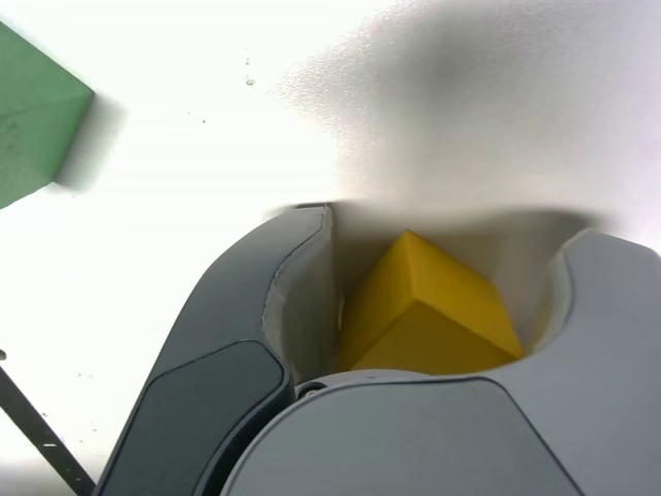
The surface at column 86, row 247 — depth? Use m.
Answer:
0.155 metres
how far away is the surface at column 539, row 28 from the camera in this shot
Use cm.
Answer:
10.4 centimetres
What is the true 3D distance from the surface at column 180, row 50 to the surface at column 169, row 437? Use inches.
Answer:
4.1 inches
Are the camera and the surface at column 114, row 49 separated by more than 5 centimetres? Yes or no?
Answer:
yes
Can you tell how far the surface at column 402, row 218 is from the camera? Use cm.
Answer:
13.6 centimetres
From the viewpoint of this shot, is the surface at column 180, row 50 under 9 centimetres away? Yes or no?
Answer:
no
